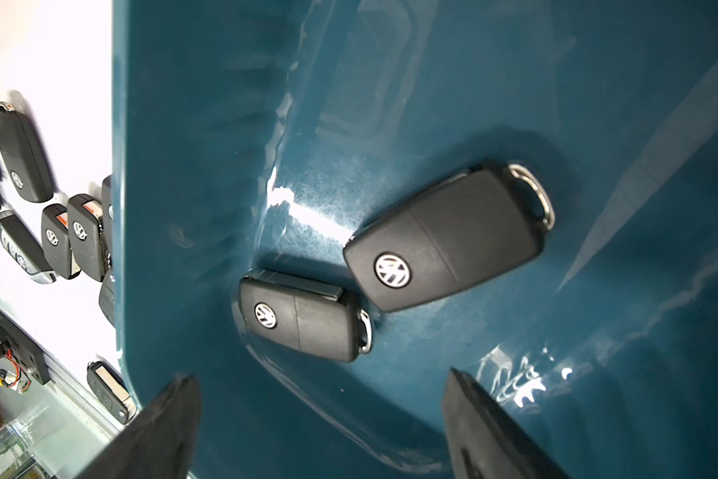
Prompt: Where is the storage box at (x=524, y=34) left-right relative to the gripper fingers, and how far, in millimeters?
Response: That's 57 mm right.

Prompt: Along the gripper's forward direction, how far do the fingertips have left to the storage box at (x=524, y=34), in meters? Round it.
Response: Something like 0.04 m.

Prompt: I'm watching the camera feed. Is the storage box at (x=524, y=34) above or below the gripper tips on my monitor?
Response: The storage box at (x=524, y=34) appears above the gripper tips in the photo.

